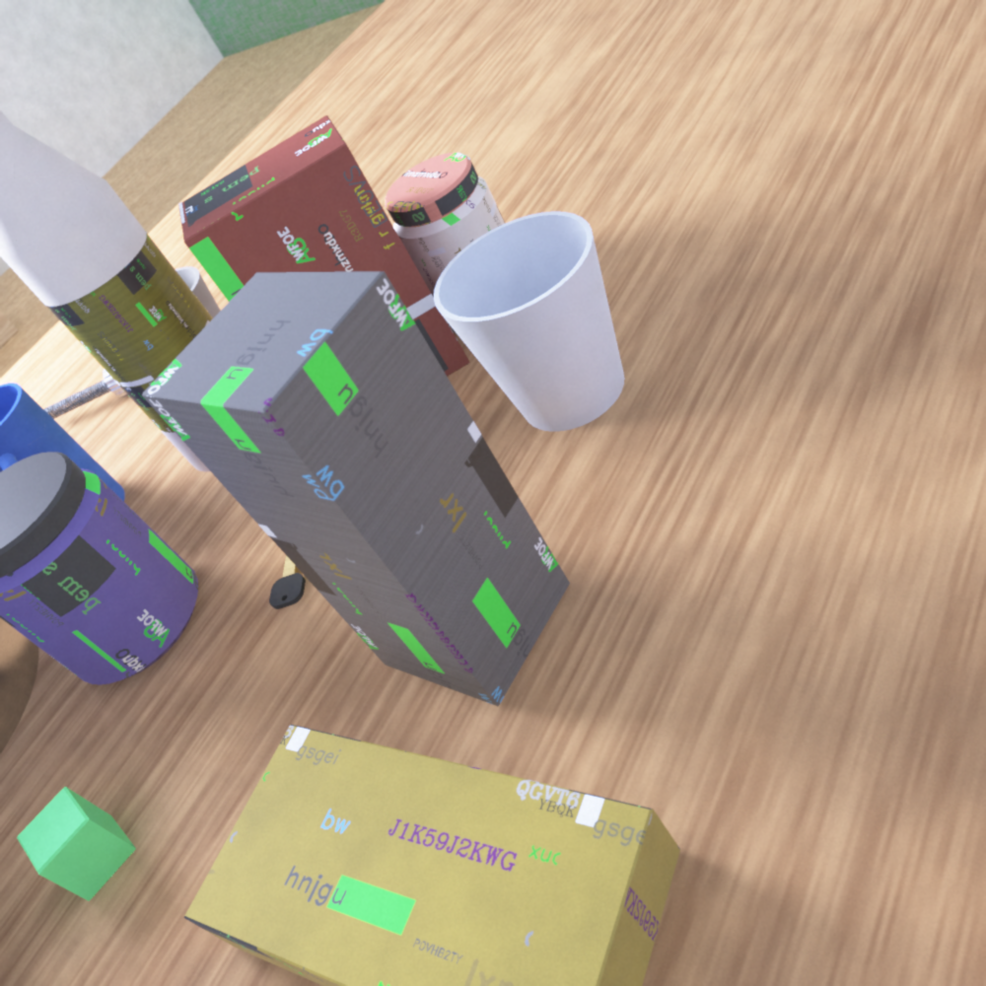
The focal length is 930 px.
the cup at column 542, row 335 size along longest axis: 12 centimetres
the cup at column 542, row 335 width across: 8 centimetres
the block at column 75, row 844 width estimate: 5 centimetres
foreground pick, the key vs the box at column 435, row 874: the box
